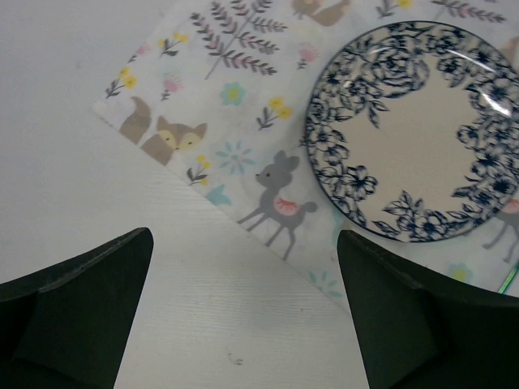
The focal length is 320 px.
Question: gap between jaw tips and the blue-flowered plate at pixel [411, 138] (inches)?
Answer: 10

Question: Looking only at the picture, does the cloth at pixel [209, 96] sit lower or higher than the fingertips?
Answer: higher

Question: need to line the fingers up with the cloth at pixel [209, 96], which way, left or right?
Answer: left

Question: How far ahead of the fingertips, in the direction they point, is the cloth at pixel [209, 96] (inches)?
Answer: 8

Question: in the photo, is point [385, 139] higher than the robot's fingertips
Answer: yes

